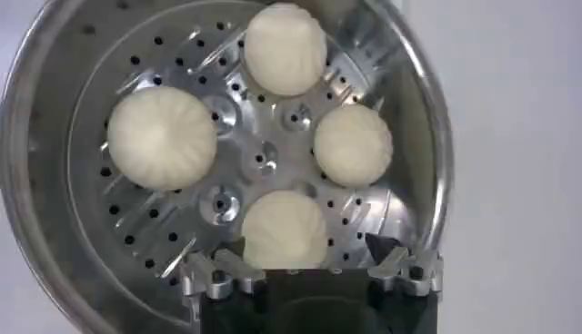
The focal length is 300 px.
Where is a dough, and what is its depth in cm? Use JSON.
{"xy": [284, 224], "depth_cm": 22.0}
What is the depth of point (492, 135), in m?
0.40
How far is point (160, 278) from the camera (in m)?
0.22
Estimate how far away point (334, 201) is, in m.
0.28
